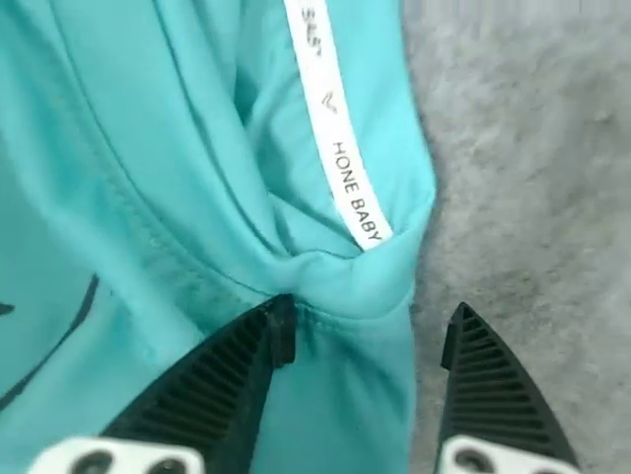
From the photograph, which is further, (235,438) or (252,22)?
(252,22)

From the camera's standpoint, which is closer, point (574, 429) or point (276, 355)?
point (276, 355)

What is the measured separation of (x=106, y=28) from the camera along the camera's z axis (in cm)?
10.4

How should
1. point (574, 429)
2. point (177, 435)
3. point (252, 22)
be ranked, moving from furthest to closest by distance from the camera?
1. point (574, 429)
2. point (252, 22)
3. point (177, 435)

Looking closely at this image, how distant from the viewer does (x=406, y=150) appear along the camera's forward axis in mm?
110

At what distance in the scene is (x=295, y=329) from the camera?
0.407ft

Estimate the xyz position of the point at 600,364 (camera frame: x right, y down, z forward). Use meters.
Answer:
(0.083, 0.038, 0.134)

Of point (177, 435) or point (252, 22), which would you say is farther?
point (252, 22)

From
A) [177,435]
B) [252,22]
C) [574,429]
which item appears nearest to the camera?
[177,435]

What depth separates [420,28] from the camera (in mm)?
112

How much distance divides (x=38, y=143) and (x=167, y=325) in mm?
55

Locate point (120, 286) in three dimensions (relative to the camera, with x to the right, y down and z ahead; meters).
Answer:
(-0.053, 0.013, 0.116)

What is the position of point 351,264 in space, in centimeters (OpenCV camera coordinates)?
(0.7, 0.7, 11.5)

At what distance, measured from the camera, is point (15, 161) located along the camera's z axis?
10.7 cm

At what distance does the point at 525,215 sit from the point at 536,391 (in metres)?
0.051

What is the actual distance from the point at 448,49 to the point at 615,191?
0.199 feet

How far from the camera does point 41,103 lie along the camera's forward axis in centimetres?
10.8

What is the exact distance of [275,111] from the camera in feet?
0.364

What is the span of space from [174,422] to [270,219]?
0.171 ft

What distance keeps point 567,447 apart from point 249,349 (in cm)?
6.7

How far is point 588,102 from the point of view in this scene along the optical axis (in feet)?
0.387

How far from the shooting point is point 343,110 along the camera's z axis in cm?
11.0
